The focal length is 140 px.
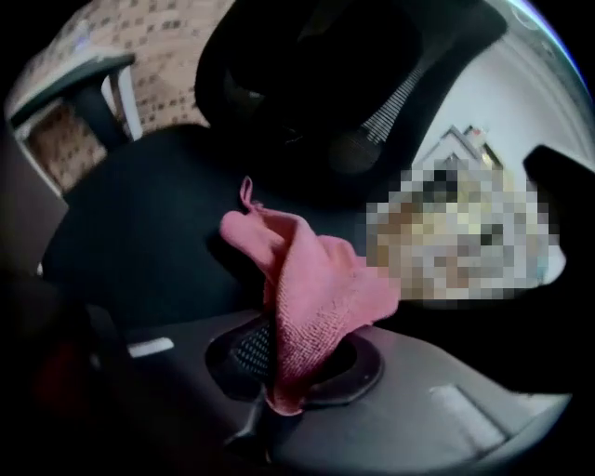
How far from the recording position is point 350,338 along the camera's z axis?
0.207 ft

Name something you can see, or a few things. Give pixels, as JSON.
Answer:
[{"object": "seat", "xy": [140, 243]}, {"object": "cloth", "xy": [311, 289]}]

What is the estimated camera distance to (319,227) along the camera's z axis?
0.584ft

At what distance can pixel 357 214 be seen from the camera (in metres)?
0.21

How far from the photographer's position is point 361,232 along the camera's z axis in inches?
7.67

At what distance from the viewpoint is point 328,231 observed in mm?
180

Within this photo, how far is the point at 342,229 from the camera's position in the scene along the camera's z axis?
0.19 m

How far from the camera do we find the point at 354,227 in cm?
19.6
